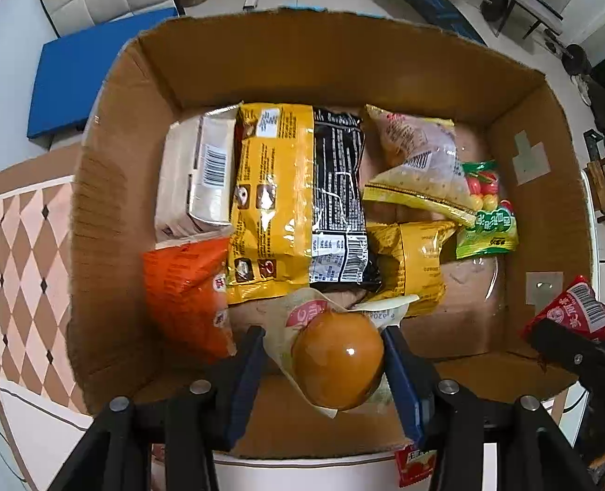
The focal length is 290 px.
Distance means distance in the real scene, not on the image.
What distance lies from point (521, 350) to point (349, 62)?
28.3 centimetres

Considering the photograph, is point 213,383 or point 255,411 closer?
point 213,383

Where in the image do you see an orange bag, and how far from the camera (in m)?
(185, 294), 0.159 m

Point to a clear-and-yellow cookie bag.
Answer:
(413, 164)

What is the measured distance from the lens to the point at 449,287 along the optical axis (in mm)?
223

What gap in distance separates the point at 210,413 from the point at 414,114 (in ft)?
0.921

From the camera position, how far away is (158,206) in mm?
190

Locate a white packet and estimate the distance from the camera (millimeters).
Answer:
[199,178], 182 millimeters

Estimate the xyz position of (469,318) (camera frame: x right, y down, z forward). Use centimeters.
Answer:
(14.9, 6.5, 22.0)

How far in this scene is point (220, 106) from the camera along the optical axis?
235 mm

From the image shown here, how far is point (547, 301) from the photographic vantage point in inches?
6.64

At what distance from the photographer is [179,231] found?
7.46 inches

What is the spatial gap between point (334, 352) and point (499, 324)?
22.3 cm

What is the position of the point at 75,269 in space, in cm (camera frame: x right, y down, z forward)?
(-12.4, 1.1, 11.9)

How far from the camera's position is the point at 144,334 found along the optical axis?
0.590ft

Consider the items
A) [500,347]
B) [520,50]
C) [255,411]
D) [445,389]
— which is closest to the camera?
[445,389]

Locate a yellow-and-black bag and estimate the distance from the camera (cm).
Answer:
(292, 192), 19.0 cm

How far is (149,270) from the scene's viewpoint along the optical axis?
173 mm

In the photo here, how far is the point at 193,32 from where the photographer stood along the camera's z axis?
142 mm

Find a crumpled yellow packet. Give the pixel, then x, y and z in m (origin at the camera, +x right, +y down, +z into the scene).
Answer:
(418, 266), at (0.079, 0.014, 0.183)

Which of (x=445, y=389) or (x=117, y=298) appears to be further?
(x=117, y=298)

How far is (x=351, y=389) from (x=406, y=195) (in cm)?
14.3

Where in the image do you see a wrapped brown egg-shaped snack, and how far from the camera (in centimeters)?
(337, 366), 8.9 centimeters
